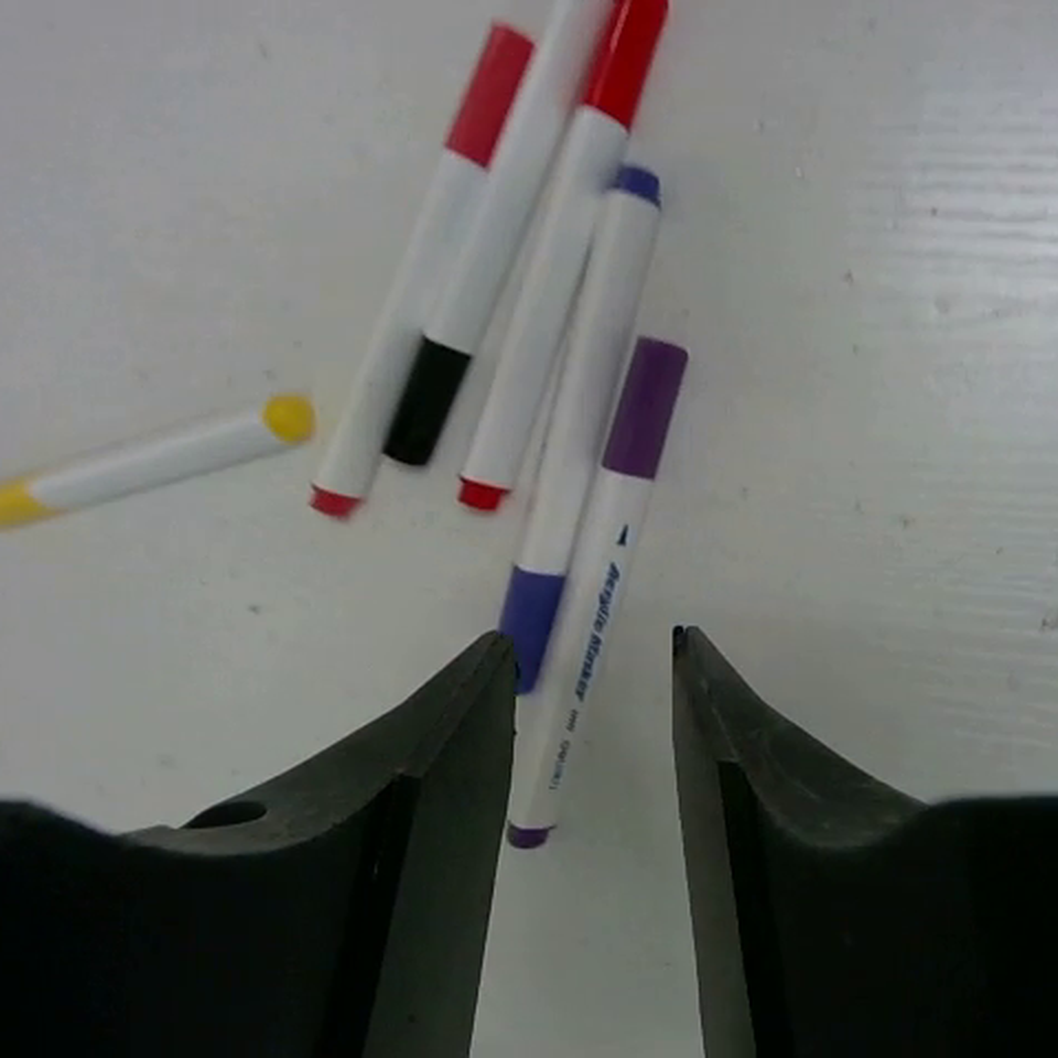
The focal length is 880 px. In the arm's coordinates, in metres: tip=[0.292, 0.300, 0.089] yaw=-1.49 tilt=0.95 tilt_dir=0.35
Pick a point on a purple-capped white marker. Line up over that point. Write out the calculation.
Purple-capped white marker: pixel (627, 474)
Going straight down, the gripper lands at: (682, 624)
Error right in the image ≈ -0.009 m
Error up in the image ≈ 0.033 m
Image right, in the arm's axes = (cos(yaw), sin(yaw)) = (cos(-1.49), sin(-1.49)) = (0.081, -0.997)
Image up, in the arm's axes = (-sin(yaw), cos(yaw)) = (0.997, 0.081)
Move = error right × image right + error up × image up = -0.009 × (0.081, -0.997) + 0.033 × (0.997, 0.081) = (0.032, 0.012) m
Goal = tip + move = (0.292, 0.300) + (0.032, 0.012) = (0.324, 0.312) m
Distance to move = √(0.032² + 0.012²) = 0.034 m
Lined up to begin with (within 0.02 m)? 0.034 ≥ 0.02, so no
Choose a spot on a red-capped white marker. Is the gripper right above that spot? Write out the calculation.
Red-capped white marker: pixel (459, 177)
Going straight down, the gripper lands at: (682, 624)
Error right in the image ≈ -0.046 m
Error up in the image ≈ 0.103 m
Image right, in the arm's axes = (cos(yaw), sin(yaw)) = (cos(-1.49), sin(-1.49)) = (0.081, -0.997)
Image up, in the arm's axes = (-sin(yaw), cos(yaw)) = (0.997, 0.081)
Move = error right × image right + error up × image up = -0.046 × (0.081, -0.997) + 0.103 × (0.997, 0.081) = (0.099, 0.054) m
Goal = tip + move = (0.292, 0.300) + (0.099, 0.054) = (0.391, 0.354) m
Distance to move = √(0.099² + 0.054²) = 0.113 m
Lined up (within 0.02 m)? 0.113 ≥ 0.02, so no
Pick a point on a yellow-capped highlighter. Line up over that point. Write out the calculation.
Yellow-capped highlighter: pixel (206, 446)
Going straight down, the gripper lands at: (682, 624)
Error right in the image ≈ -0.127 m
Error up in the image ≈ 0.045 m
Image right, in the arm's axes = (cos(yaw), sin(yaw)) = (cos(-1.49), sin(-1.49)) = (0.081, -0.997)
Image up, in the arm's axes = (-sin(yaw), cos(yaw)) = (0.997, 0.081)
Move = error right × image right + error up × image up = -0.127 × (0.081, -0.997) + 0.045 × (0.997, 0.081) = (0.035, 0.130) m
Goal = tip + move = (0.292, 0.300) + (0.035, 0.130) = (0.327, 0.430) m
Distance to move = √(0.035² + 0.130²) = 0.135 m
Lined up to begin with (within 0.02 m)? 0.135 ≥ 0.02, so no
